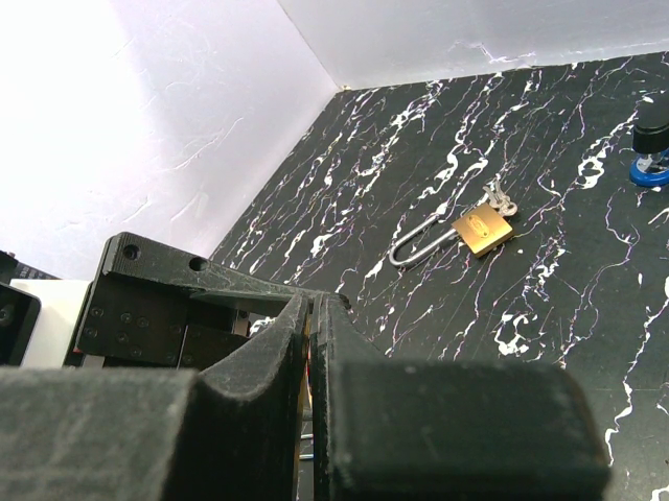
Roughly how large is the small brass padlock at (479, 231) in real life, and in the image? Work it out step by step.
True size: about 4.6 cm
Edges: (465, 242), (501, 216)
Size in the image = sqrt((501 - 465)^2 + (242 - 216)^2) = 44 px
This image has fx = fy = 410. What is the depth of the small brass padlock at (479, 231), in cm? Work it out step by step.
Distance from the camera = focal length * true size / size in the image = 410 * 4.6 / 44 = 42.9 cm
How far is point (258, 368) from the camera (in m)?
0.08
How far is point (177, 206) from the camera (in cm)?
74.8
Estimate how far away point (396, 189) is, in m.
0.57
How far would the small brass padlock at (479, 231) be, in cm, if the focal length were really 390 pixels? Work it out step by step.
Distance from the camera = focal length * true size / size in the image = 390 * 4.6 / 44 = 40.8 cm
